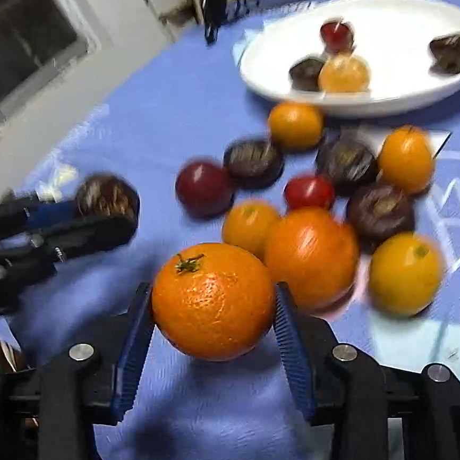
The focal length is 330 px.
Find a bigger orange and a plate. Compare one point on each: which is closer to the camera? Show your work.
Bigger orange: at (213, 292), depth ≈ 10.2 cm
Plate: at (393, 26), depth ≈ 30.3 cm
Compare the depths: 10.2 < 30.3
Answer: bigger orange
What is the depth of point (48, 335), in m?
0.21
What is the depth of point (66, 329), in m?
0.21
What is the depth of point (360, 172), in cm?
17.9
